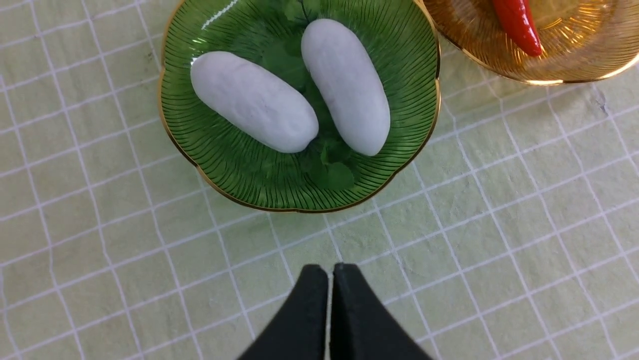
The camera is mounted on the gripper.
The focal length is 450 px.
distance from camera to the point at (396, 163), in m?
0.386 metres.
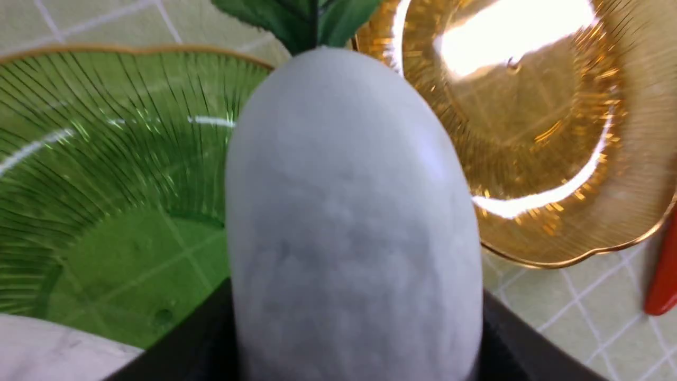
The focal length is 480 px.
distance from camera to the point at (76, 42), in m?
0.227 metres.
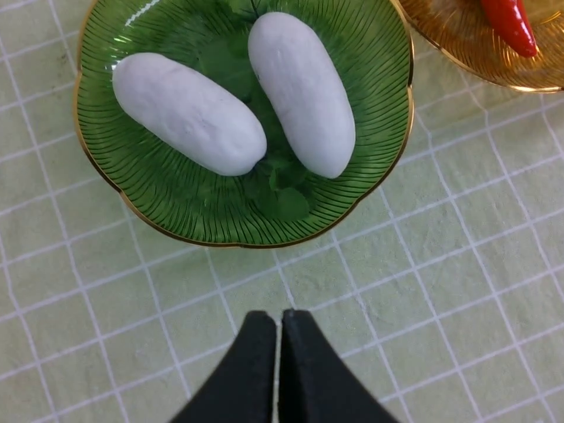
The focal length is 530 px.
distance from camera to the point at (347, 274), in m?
0.404 metres.
